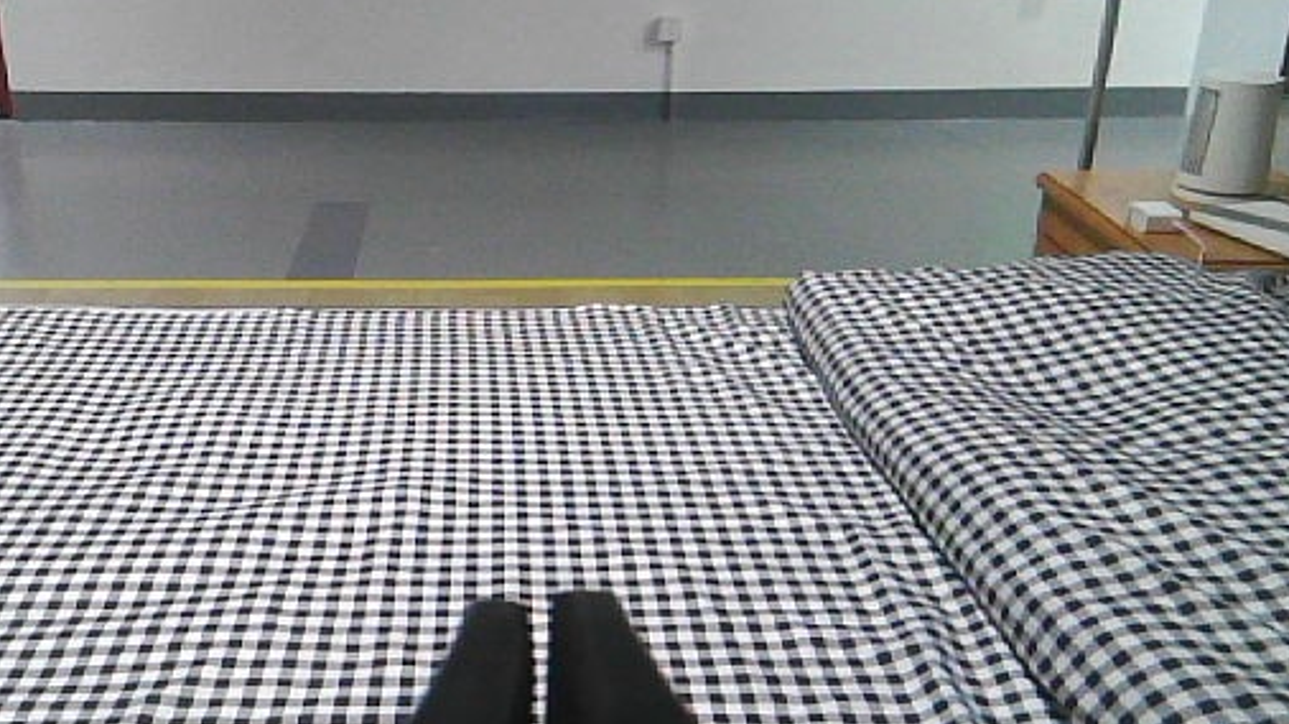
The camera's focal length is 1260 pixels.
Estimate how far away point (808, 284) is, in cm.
143.9
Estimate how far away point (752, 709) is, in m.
0.835
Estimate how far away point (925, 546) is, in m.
1.016
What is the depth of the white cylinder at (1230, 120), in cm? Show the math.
True size ≈ 16.7 cm
Endpoints: (1220, 194), (1236, 80)
Size in the image = √((1236 − 1220)² + (194 − 80)²) = 115 px
Depth = focal length × true size / size in the image = 1260 × 16.7 / 115 = 183.0 cm
